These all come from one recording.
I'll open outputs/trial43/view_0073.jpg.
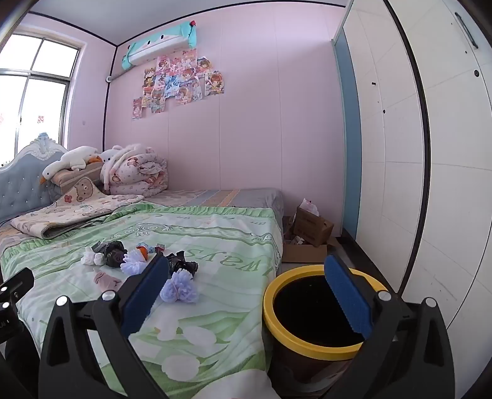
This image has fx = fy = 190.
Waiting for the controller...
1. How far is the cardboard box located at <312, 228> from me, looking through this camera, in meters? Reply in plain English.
I'd estimate 1.483 m.
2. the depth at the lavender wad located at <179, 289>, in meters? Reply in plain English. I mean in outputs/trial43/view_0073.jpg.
It's roughly 0.293 m from the lens.
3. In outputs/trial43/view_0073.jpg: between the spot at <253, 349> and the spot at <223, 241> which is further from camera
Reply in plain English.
That would be the spot at <223, 241>.
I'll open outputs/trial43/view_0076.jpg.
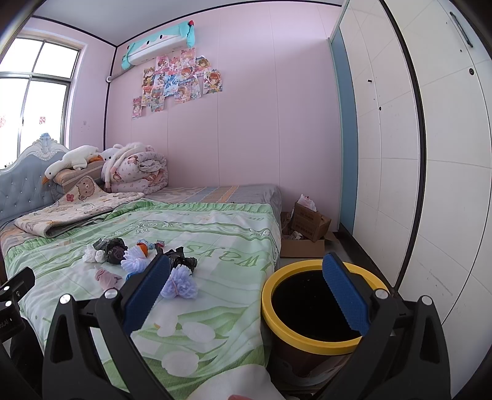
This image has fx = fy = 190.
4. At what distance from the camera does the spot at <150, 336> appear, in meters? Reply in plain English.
0.195 m.
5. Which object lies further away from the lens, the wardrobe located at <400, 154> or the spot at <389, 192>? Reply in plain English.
The spot at <389, 192> is more distant.
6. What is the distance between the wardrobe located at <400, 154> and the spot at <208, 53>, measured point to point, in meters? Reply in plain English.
I'd say 2.046 m.
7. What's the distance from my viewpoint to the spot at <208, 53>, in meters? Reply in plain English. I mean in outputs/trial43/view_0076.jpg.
1.599 m, roughly.
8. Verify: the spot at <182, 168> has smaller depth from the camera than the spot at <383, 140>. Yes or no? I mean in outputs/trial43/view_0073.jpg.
No.
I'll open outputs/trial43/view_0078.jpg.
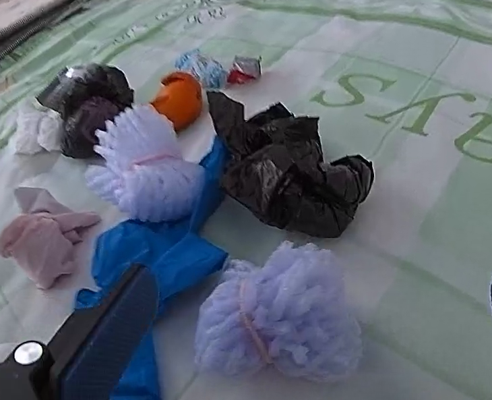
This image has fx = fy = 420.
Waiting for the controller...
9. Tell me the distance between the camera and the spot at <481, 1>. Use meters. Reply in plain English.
0.371 m, roughly.
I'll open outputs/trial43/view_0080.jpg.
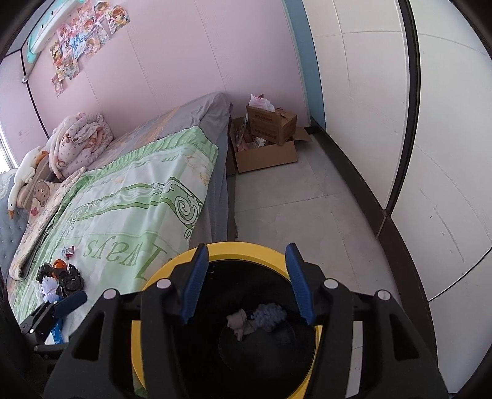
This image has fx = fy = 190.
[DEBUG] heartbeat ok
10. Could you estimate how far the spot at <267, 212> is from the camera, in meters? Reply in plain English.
About 1.034 m.
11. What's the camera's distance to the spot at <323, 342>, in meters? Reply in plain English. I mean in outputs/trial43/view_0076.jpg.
Roughly 0.202 m from the viewpoint.
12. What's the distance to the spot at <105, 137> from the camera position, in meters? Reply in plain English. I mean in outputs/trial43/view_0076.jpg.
Roughly 2.058 m.
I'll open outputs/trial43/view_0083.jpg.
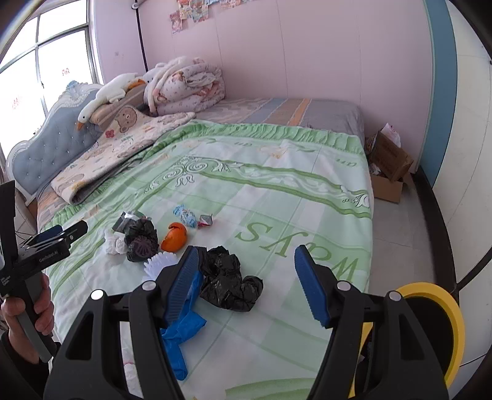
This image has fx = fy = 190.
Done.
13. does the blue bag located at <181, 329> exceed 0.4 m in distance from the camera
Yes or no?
No.
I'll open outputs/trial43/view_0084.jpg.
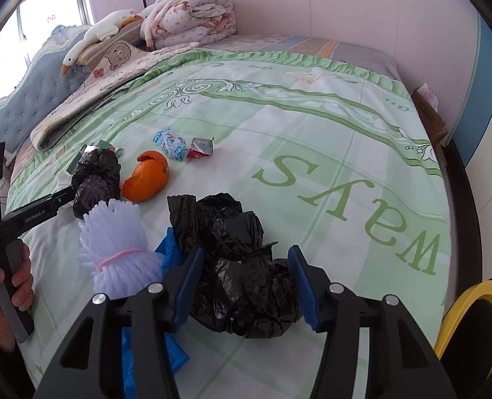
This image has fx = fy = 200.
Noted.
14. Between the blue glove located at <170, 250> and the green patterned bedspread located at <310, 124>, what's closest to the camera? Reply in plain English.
The blue glove.
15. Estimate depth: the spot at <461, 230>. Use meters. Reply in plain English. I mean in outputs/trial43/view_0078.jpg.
It's 0.211 m away.
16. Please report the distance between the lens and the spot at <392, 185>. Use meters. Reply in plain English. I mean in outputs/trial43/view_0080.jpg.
Depth: 0.522 m.
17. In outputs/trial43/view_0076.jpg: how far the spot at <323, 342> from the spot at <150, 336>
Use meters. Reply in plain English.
My estimate is 0.253 m.
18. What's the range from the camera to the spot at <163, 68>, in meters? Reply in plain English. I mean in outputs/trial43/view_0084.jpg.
It's 0.605 m away.
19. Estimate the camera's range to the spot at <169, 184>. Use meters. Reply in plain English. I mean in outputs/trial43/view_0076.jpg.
About 2.003 m.
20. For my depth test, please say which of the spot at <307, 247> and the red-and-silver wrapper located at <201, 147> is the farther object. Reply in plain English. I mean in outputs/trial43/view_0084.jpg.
The red-and-silver wrapper located at <201, 147> is further away.
